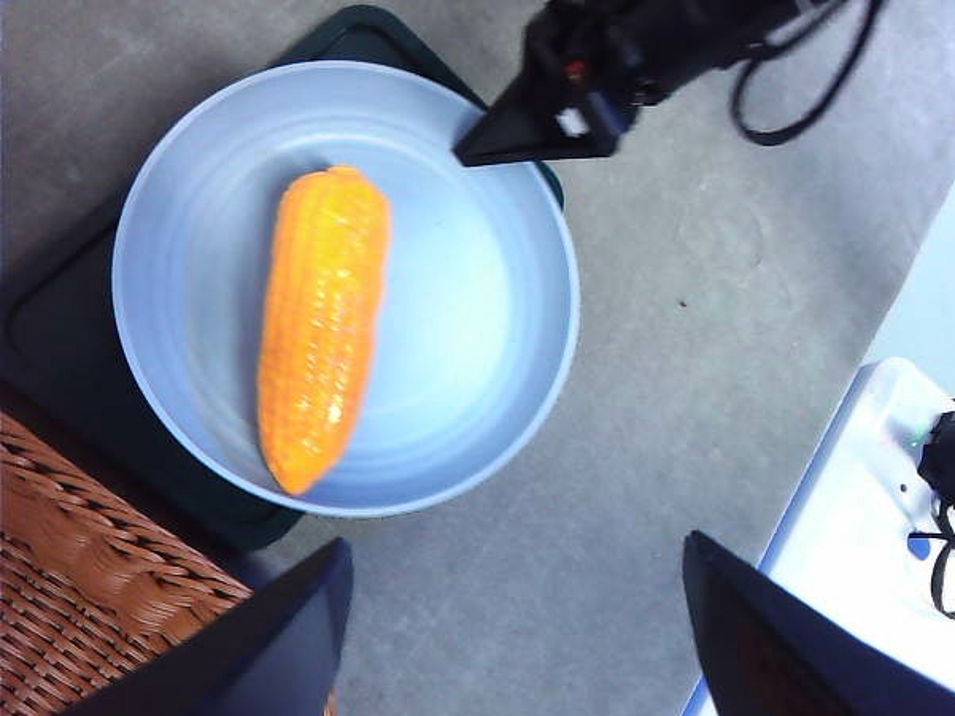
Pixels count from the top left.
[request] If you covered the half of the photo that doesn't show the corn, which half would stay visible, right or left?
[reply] Left.
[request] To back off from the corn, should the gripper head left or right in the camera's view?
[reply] Right.
